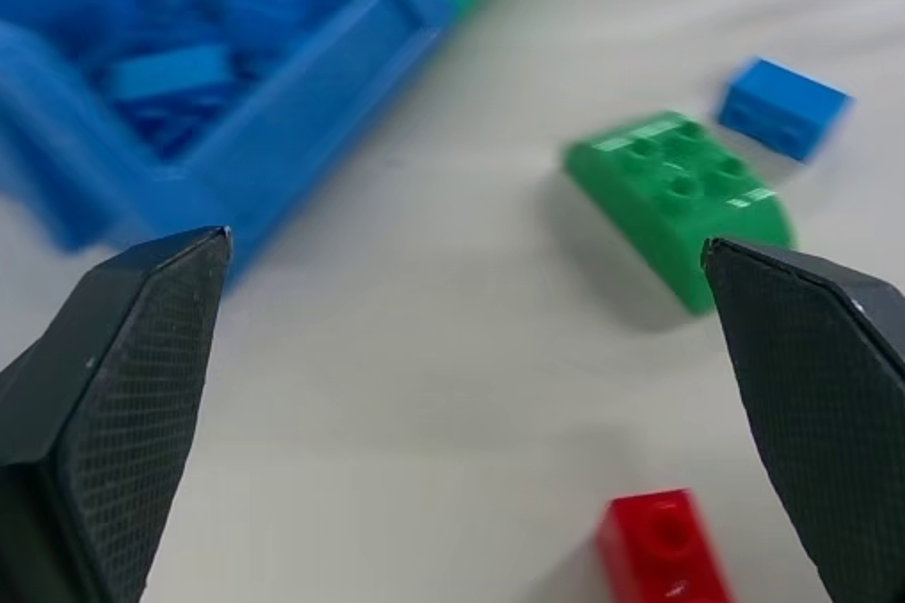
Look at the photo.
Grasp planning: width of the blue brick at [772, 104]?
~3.1cm.
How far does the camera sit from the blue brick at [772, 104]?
~21.3cm.
